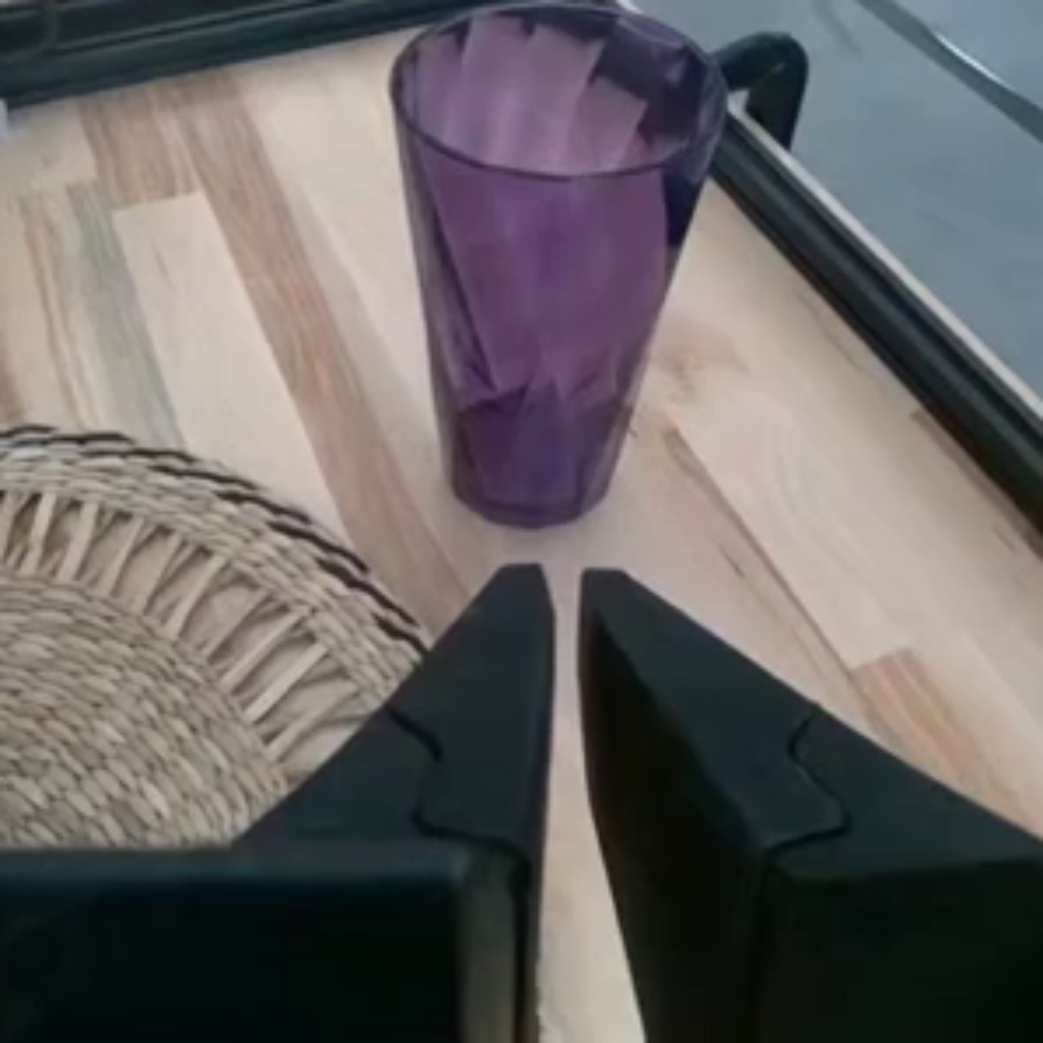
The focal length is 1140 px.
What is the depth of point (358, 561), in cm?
37.6
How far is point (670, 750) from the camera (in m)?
0.07
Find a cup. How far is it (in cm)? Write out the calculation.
Pixel: (561, 99)
Edge pixels: (546, 4), (612, 471)
Size in pixels = sqrt((612 - 546)^2 + (471 - 4)^2) = 472 px
Actual size ≈ 14.9 cm
Depth = focal length * actual size / size in pixels = 1140 * 14.9 / 472 = 36.0 cm
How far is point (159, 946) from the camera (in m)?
0.04
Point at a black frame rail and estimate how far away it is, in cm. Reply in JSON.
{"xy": [218, 15], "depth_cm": 61.0}
